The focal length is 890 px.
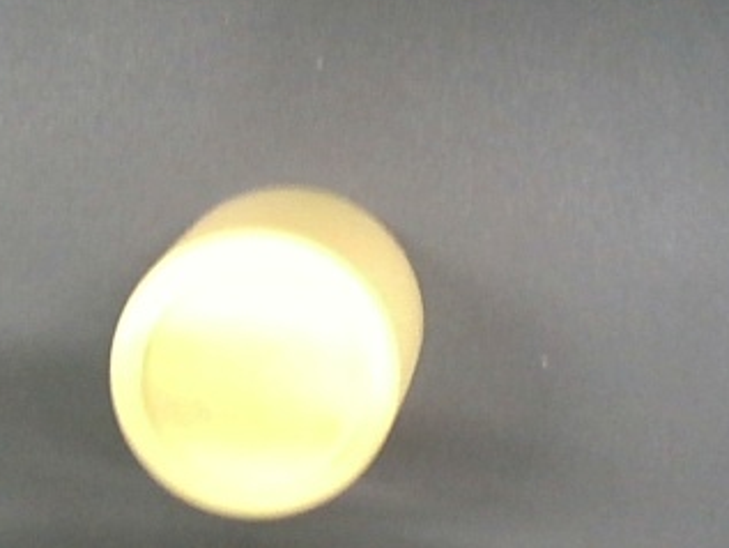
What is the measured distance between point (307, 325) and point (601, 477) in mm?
131

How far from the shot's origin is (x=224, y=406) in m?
0.17

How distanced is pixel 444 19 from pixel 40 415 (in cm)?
16.3

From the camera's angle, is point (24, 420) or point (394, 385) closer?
point (394, 385)

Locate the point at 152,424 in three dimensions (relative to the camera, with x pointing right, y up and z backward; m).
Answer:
(-0.041, -0.029, -0.170)

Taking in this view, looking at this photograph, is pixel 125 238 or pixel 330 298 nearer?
pixel 330 298

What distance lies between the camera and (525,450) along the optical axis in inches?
10.18

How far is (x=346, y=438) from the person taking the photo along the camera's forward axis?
172 mm

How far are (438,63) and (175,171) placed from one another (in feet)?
0.26

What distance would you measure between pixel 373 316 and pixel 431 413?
0.10m

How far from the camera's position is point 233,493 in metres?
0.17

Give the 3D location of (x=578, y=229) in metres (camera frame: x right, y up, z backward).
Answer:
(0.061, 0.013, -0.255)

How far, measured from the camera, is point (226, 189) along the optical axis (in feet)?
0.83

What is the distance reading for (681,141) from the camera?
25.4 cm

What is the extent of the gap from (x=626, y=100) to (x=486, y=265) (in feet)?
0.20

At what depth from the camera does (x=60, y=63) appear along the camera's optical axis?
251 mm

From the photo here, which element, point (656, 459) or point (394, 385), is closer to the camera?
point (394, 385)

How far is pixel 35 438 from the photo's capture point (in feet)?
0.84

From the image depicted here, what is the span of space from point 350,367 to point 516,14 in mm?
130

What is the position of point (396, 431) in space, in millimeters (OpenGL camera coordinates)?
(9, -46, -258)

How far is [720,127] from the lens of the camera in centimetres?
25.4
